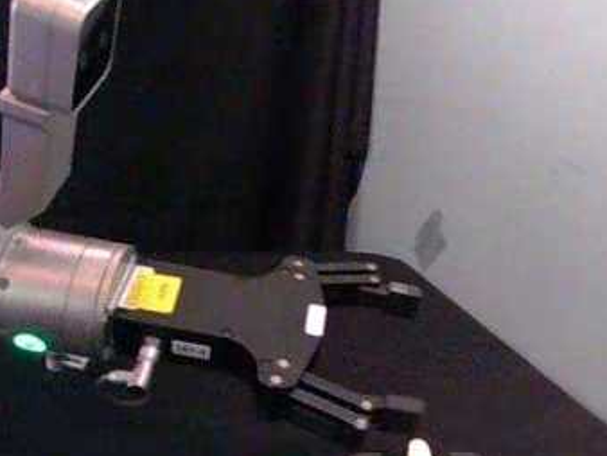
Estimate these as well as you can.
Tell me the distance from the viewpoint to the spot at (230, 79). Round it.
95 centimetres
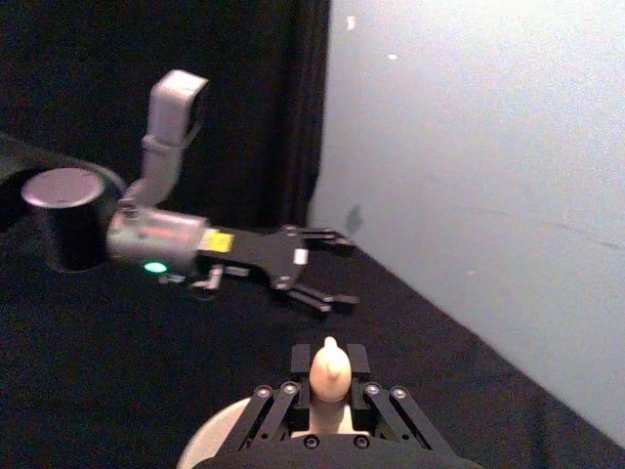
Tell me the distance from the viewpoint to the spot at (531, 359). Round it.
45 centimetres
